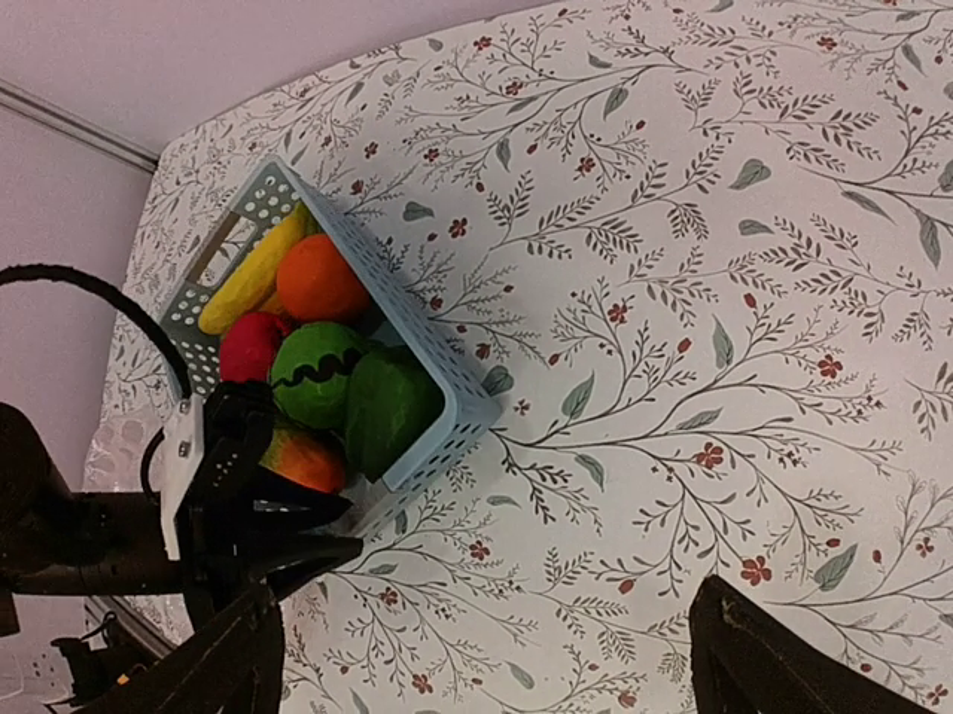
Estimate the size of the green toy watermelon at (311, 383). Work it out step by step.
Real size ~ 7.2 cm
Opposite edges: (299, 422), (331, 323)
Size in the image = sqrt((331 - 299)**2 + (422 - 323)**2) = 104 px
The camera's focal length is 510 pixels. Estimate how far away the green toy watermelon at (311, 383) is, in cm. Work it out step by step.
Distance = focal length * real size / size in the image = 510 * 7.2 / 104 = 35.3 cm
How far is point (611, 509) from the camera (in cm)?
29.4
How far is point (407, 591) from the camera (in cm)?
34.5
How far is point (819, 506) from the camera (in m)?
0.237
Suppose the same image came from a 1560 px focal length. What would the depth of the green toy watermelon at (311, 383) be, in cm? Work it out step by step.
Distance = focal length * real size / size in the image = 1560 * 7.2 / 104 = 108.0 cm
